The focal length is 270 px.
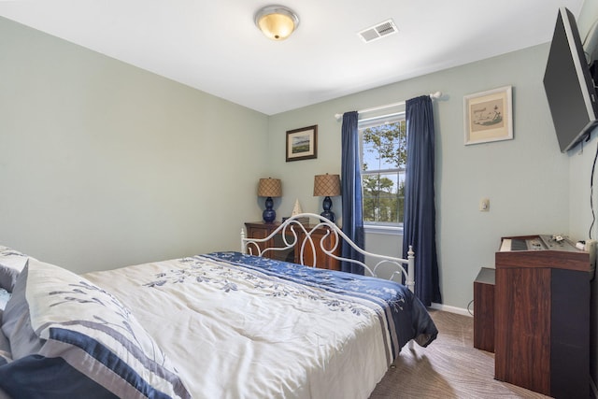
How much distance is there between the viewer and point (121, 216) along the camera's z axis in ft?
8.63

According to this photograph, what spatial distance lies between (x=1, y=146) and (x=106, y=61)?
1.12 metres

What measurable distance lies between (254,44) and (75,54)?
1587mm

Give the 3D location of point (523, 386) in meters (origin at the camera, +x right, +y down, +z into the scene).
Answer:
(1.31, 1.09, 1.56)

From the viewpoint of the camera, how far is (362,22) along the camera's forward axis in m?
2.07

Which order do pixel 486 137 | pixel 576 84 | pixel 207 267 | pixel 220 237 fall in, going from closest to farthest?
pixel 576 84, pixel 207 267, pixel 486 137, pixel 220 237

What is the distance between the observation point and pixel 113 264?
258 centimetres

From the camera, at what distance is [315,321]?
1.18 m

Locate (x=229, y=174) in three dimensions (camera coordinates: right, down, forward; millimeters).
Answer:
(-948, -344, 3637)

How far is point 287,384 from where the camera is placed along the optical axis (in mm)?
804

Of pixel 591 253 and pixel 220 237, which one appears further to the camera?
pixel 220 237

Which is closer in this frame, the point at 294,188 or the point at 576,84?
the point at 576,84

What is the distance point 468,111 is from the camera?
2580mm

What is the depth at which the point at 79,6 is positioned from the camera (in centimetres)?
193

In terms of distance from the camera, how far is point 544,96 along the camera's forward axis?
224 cm

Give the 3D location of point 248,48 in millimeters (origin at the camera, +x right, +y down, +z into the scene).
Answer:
(-459, -1364, 2406)

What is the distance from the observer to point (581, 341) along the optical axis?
4.68ft

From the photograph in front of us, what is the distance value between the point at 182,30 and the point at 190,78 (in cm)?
89

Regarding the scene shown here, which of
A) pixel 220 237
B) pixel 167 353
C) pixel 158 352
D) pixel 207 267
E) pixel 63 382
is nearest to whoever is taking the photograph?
pixel 63 382

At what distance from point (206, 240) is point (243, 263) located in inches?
52.6

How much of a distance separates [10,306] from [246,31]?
222cm

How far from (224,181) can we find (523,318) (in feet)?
10.5
